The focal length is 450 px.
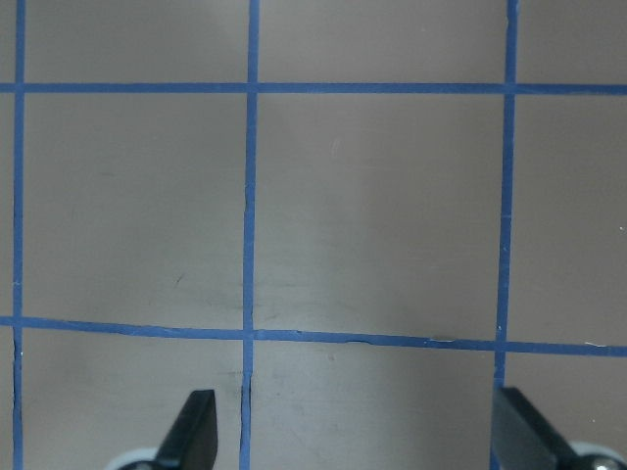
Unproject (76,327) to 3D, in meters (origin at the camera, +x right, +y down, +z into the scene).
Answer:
(-0.244, 0.095, 0.458)

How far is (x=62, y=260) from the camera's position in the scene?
0.456 meters

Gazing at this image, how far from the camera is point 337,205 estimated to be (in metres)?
0.432

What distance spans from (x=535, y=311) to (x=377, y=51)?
284mm

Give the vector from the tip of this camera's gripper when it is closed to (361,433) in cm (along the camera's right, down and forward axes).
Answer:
(3.0, 13.4, 27.7)

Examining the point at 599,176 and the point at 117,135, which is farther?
the point at 117,135

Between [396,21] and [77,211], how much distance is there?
0.361 meters

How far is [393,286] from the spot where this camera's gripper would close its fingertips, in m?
0.277

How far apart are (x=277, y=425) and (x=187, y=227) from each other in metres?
0.213

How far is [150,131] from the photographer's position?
44.5cm

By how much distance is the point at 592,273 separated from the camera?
41.5cm

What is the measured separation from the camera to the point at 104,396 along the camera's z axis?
45.7 centimetres

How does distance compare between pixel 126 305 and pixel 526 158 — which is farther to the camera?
pixel 126 305

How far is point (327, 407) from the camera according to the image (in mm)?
439

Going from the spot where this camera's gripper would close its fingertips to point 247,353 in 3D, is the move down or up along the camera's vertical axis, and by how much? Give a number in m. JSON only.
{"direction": "down", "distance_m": 0.059}

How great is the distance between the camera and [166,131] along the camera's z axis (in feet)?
1.454

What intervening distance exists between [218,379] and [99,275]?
158 millimetres

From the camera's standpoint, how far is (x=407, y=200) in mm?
427

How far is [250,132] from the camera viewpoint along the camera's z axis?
1.432 ft

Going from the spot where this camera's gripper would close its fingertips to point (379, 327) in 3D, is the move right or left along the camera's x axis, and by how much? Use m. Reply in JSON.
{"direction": "right", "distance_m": 0.047}

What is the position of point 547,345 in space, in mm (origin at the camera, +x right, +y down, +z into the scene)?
(213, 103, 421)

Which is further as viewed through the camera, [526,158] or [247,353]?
[247,353]

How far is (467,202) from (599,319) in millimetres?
162

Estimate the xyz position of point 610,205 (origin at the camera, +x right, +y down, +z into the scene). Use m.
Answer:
(0.267, -0.027, 0.412)

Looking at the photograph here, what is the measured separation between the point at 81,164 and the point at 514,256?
429 millimetres
